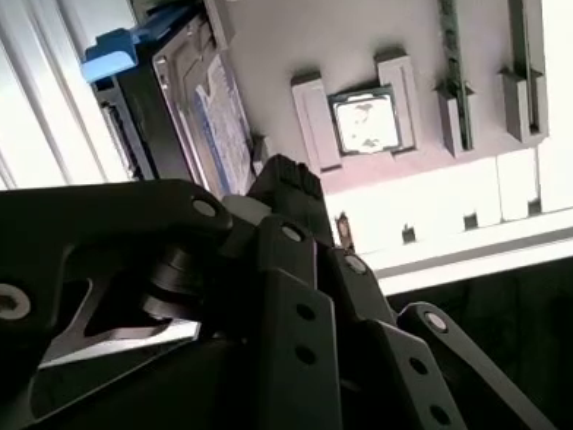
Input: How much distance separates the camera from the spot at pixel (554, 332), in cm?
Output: 143.6 centimeters.
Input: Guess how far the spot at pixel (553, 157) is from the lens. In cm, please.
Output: 36.2 centimeters.
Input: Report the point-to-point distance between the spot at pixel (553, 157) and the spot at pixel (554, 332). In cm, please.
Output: 122.4 centimeters.
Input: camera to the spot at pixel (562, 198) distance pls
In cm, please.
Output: 37.4 centimeters.
